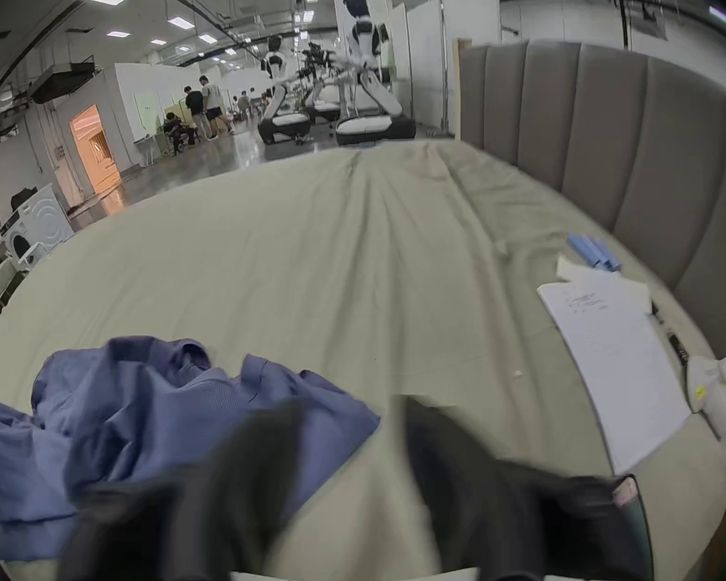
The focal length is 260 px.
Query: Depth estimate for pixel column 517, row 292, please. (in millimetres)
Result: Maybe 257 mm.
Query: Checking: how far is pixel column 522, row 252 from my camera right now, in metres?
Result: Estimated at 0.305 m.
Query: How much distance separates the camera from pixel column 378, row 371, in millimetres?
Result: The camera is 208 mm from pixel column 378, row 371.
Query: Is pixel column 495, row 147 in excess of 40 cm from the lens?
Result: Yes.
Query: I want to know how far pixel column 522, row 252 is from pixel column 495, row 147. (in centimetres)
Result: The distance is about 48.8 cm.
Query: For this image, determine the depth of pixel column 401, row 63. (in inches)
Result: I'd estimate 113.6 in.
